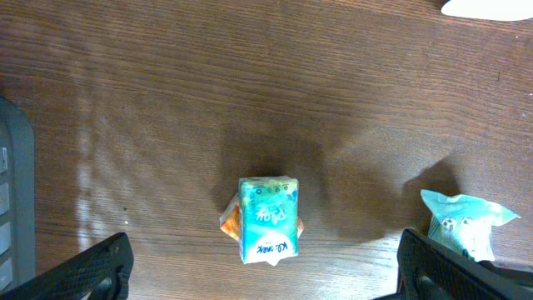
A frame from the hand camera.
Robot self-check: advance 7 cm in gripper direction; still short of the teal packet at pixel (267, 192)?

Yes

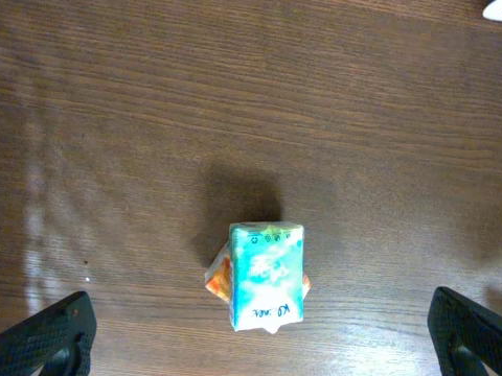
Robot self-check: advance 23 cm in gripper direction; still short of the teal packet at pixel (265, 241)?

No

